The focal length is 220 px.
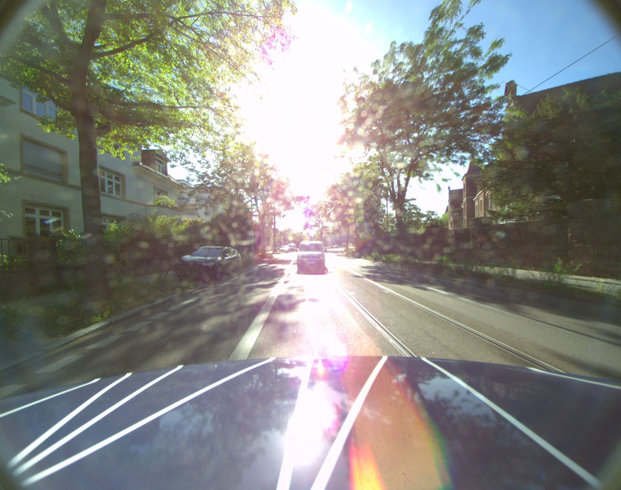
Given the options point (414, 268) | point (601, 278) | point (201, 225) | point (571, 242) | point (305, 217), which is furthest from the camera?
point (305, 217)

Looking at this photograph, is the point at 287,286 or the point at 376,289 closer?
the point at 376,289

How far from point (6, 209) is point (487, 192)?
2677 centimetres

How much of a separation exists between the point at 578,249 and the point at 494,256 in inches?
145

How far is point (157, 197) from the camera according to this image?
66.7 ft

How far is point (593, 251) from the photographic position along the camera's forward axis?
7698 mm

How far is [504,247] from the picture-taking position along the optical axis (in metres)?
11.1

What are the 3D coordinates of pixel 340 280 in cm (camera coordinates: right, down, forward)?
(135, 153, 1010)

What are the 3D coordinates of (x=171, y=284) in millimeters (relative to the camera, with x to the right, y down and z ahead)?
(-5229, 1382, 8119)

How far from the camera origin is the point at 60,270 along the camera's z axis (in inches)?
292

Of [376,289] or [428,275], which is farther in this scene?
[428,275]

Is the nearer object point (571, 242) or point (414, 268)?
point (571, 242)

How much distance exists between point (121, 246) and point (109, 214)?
7.58 metres

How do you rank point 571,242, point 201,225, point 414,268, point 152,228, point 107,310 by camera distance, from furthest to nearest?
point 201,225 → point 152,228 → point 414,268 → point 571,242 → point 107,310

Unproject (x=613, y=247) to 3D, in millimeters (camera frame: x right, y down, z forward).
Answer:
(10029, 1, 7240)

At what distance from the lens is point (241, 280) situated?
11099 mm

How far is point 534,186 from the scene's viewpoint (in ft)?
40.1

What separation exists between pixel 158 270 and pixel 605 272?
63.8 feet

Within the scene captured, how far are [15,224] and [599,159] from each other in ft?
86.5

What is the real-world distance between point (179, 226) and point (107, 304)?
18.2 meters

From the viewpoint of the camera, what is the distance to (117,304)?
18.0 ft

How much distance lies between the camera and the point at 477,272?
8705 mm

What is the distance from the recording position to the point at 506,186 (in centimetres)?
1456
